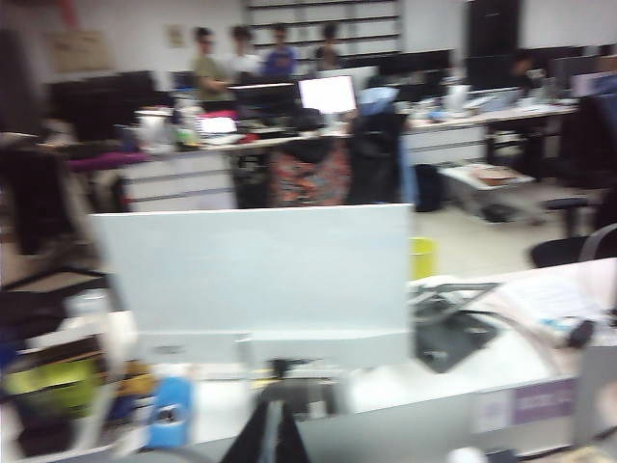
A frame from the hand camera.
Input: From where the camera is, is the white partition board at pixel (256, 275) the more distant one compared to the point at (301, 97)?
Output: No.
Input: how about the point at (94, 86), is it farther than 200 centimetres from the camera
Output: Yes.
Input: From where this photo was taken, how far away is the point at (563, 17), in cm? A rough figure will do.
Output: Depth: 500 centimetres.
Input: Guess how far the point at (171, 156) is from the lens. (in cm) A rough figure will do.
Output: Roughly 391 centimetres from the viewpoint.
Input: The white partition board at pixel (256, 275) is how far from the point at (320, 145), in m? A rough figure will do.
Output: I'd say 2.46 metres.
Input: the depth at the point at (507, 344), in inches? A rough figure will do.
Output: 40 inches or so.
